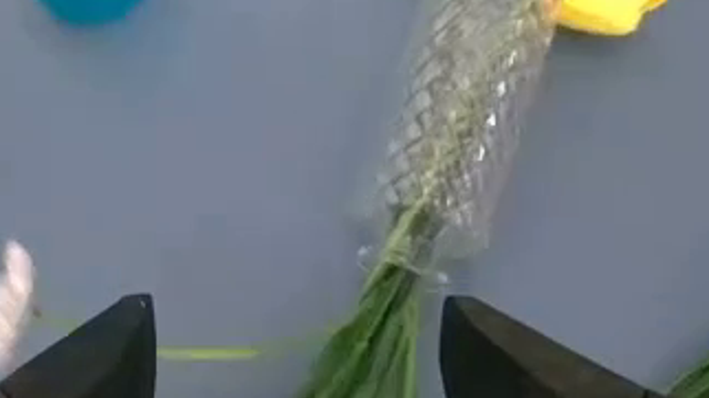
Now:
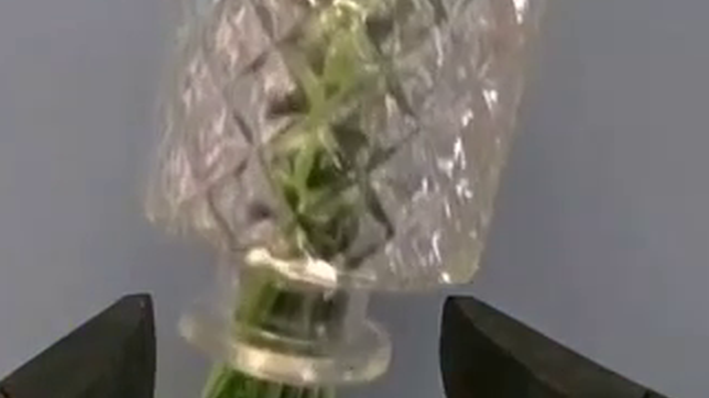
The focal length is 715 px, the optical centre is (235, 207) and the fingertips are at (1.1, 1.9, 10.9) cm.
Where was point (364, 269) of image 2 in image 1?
[437, 243]
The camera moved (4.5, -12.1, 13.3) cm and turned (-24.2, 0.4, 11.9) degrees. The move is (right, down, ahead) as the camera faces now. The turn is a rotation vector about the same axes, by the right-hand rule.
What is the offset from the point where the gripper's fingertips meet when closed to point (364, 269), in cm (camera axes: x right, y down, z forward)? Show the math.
Same point in image 1: (437, 243)
Lens distortion: small
With the camera's turn undone = (437, 243) rotated by (24.2, -0.4, -11.9) degrees = (418, -117)
Disparity in y = -117 − 269 = -386 px
Pixels from centre = -117 − 207 = -324 px
Depth = (focal length × move down − pixels from centre × move ahead) / disparity = (715 × (-12.1) − (-324) × 13.3) / (-386) = (-8651.5 − (-4309.2)) / (-386) = -4342.3 / (-386) = 11.2 cm
Right of the camera = (x − centre x) × depth / focal length = (364 − 235) × 11.2 / 715 = 2.0 cm
Down from the camera = (y − centre y) × depth / focal length = (269 − 207) × 11.2 / 715 = 1.0 cm
From the fingertips = (right, down, depth) − fingertips = (2.0, 1.0, 11.2) − (1.1, 1.9, 10.9) = (0.9, -0.9, 0.3) cm
Between the fingers? maybe
